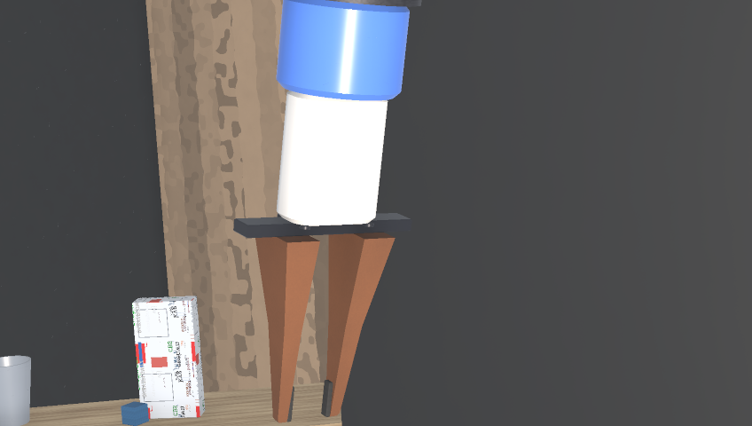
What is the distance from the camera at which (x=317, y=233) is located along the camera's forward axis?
2.081 feet

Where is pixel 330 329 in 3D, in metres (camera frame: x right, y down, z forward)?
(-0.022, 0.056, 0.665)

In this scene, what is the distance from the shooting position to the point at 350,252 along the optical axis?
0.648m

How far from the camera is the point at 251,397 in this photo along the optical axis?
7.294 ft

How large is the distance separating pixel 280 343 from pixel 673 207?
204 mm

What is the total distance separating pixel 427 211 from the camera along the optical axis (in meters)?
0.751

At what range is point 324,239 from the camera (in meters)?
3.831

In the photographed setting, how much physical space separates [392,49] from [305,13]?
4.1cm

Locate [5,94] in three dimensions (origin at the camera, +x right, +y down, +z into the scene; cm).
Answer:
(-100.4, -32.1, 374.7)

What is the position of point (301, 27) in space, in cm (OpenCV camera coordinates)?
(-3.3, -8.1, 60.2)

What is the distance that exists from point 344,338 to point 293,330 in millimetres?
29

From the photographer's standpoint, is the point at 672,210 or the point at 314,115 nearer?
the point at 314,115

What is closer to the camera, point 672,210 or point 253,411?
point 672,210

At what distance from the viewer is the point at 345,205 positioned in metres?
0.630

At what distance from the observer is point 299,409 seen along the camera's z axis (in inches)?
84.07

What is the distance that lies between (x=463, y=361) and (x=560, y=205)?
0.349ft

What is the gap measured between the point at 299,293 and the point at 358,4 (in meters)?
0.134

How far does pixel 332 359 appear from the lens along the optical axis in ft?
2.179

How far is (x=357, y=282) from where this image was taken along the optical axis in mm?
646

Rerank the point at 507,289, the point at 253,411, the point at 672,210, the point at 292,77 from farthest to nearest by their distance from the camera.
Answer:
the point at 253,411 > the point at 507,289 > the point at 672,210 > the point at 292,77

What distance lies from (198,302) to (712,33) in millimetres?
3607

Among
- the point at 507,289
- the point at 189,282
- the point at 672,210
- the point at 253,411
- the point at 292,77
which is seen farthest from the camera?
the point at 189,282
